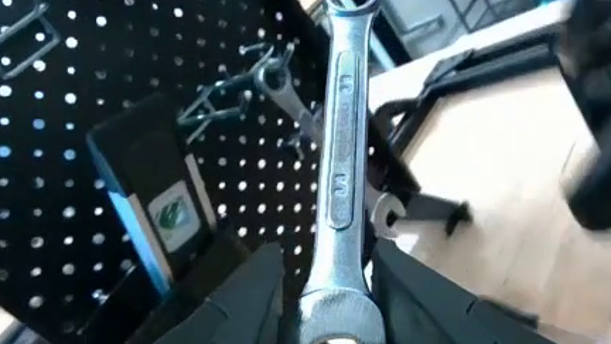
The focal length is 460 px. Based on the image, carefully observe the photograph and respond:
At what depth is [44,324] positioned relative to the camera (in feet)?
0.862

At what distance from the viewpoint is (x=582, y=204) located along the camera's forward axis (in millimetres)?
94

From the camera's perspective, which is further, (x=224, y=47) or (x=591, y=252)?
(x=224, y=47)

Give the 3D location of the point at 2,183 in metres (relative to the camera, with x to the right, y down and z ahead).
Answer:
(-0.176, 0.007, 0.259)

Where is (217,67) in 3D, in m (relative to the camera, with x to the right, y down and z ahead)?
(-0.068, -0.080, 0.350)

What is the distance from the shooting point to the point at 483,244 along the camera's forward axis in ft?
1.259

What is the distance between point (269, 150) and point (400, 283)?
300 millimetres

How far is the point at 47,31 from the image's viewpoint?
278 millimetres

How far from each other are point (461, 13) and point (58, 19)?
331.6 cm

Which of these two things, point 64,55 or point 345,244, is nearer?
point 345,244

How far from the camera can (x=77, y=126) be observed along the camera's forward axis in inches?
11.26

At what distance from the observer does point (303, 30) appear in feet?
1.306

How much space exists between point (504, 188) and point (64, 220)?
1.181ft

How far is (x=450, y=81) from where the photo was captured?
0.623 meters

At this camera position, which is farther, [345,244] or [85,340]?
[85,340]

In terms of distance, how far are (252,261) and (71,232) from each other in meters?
0.231

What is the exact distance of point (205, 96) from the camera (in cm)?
33.2

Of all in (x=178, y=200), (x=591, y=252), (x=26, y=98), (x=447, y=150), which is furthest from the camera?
(x=447, y=150)

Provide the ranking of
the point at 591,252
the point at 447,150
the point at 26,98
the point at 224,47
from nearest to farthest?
the point at 26,98, the point at 591,252, the point at 224,47, the point at 447,150

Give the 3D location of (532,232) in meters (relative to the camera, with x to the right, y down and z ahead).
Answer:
(0.177, 0.048, 0.360)

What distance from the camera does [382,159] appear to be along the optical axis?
1.484 ft

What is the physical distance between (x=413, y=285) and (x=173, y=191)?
16.4 centimetres

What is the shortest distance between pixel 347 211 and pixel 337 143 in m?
0.015
